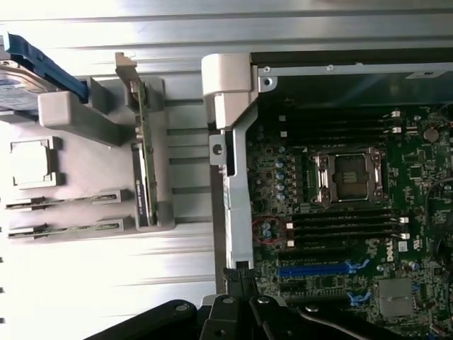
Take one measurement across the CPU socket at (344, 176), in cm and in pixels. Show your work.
Physical size ≈ 8.4 cm
Opposite edges: (317, 179), (380, 174)
Size in pixels = √((380 − 317)² + (179 − 174)²) = 63 px
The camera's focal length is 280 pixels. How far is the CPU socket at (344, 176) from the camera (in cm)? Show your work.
Depth = focal length × physical size ÷ size in pixels = 280 × 8.4 ÷ 63 = 37.3 cm
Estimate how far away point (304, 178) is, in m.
0.362
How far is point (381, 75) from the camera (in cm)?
25.4
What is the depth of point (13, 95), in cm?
28.6
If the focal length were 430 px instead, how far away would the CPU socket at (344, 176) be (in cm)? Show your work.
Depth = focal length × physical size ÷ size in pixels = 430 × 8.4 ÷ 63 = 57.3 cm
